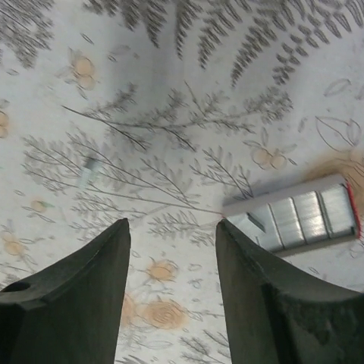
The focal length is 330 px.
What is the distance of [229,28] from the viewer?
0.157 m

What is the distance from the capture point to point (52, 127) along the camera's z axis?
186 millimetres

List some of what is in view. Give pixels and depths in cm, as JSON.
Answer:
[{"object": "small grey box", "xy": [297, 216], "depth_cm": 18.5}]

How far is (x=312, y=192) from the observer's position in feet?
0.582

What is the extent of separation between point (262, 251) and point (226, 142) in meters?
0.088

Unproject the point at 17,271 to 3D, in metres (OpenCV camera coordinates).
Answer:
(-0.119, 0.065, 0.232)

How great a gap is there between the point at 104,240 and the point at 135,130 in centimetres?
8.4

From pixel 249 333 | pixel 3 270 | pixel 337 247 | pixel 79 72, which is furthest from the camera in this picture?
pixel 3 270

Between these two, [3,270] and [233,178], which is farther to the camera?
[3,270]

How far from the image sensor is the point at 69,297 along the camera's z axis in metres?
0.068

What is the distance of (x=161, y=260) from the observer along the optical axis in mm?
214

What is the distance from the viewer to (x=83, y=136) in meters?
0.186

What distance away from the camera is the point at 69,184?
199mm

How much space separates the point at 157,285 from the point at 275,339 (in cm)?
16.9

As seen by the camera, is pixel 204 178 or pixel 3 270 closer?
pixel 204 178

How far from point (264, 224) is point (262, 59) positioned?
0.291 feet

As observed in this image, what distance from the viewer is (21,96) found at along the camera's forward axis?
18.0cm

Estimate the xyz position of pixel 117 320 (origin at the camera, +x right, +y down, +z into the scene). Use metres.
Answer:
(-0.024, 0.051, 0.118)
